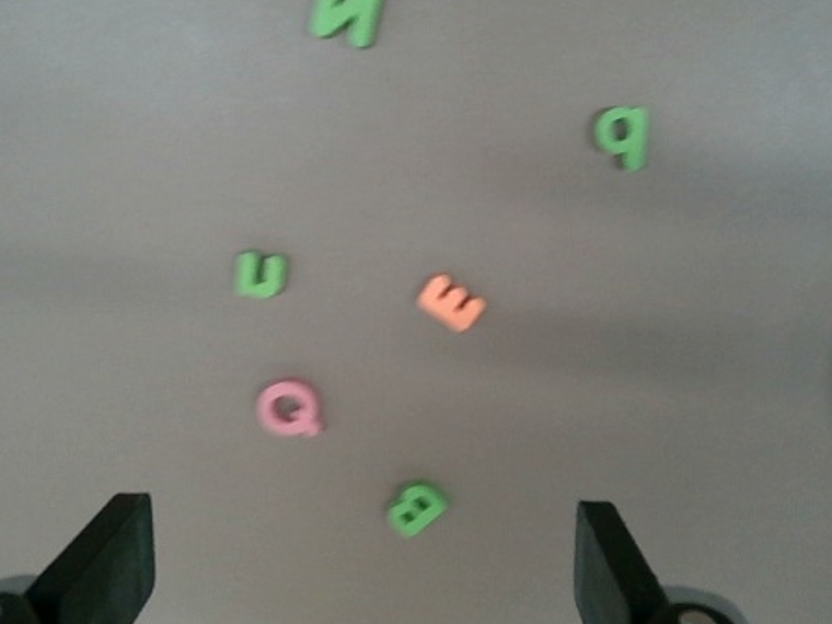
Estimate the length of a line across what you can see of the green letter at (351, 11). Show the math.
Actual span: about 3.2 cm
Opposite edges: (317, 2), (378, 18)
Span in the image = sqrt((378 - 317)^2 + (18 - 2)^2) = 63 px
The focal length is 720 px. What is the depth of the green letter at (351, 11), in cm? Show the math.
Distance from the camera = focal length * actual span / span in the image = 720 * 3.2 / 63 = 36.6 cm
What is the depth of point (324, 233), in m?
0.395
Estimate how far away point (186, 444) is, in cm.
42.6
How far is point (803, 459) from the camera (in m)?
0.419
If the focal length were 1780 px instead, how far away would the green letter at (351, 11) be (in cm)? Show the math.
Distance from the camera = focal length * actual span / span in the image = 1780 * 3.2 / 63 = 90.4 cm
